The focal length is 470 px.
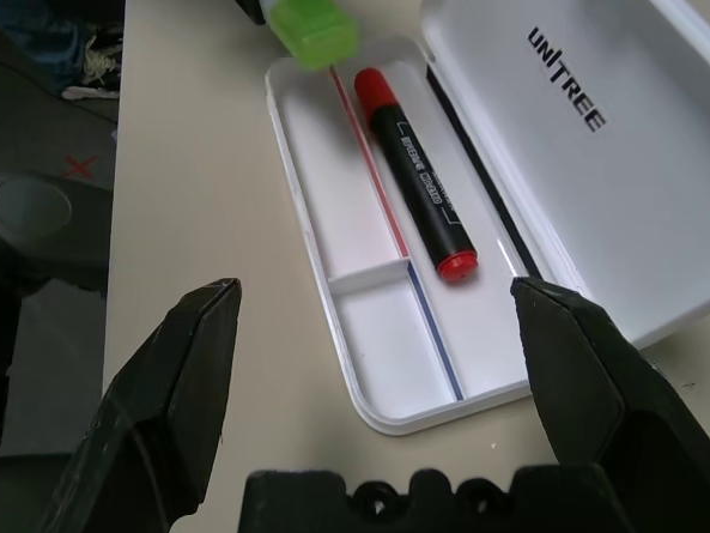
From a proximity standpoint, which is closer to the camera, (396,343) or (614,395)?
(614,395)

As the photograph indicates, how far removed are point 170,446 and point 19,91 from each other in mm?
1673

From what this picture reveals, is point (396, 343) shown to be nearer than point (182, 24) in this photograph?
Yes

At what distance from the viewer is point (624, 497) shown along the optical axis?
79mm

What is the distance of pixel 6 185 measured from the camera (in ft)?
1.178

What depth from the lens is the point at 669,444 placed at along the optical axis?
0.071 meters

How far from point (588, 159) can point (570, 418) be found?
0.113m

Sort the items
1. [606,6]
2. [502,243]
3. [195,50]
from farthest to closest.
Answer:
[195,50] > [502,243] > [606,6]

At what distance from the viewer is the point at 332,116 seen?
0.801 ft

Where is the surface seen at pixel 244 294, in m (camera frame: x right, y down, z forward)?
(-0.048, 0.012, 0.202)

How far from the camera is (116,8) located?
1.391 m

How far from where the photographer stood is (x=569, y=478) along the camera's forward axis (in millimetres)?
61

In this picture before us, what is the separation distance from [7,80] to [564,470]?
178.1 cm

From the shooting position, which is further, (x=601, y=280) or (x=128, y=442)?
(x=601, y=280)

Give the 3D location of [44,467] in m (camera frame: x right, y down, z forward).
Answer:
(-0.210, 0.136, 0.309)

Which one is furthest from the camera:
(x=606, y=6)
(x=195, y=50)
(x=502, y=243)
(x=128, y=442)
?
(x=195, y=50)

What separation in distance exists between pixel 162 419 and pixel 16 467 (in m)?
0.314

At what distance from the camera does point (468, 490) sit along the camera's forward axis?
0.060 metres

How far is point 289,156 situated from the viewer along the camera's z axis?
8.80 inches

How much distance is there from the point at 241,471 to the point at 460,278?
0.371ft

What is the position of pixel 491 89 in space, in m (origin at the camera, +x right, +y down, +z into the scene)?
(0.062, -0.081, 0.216)

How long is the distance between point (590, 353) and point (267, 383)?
5.02 inches

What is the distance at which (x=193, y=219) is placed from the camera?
22.0 centimetres
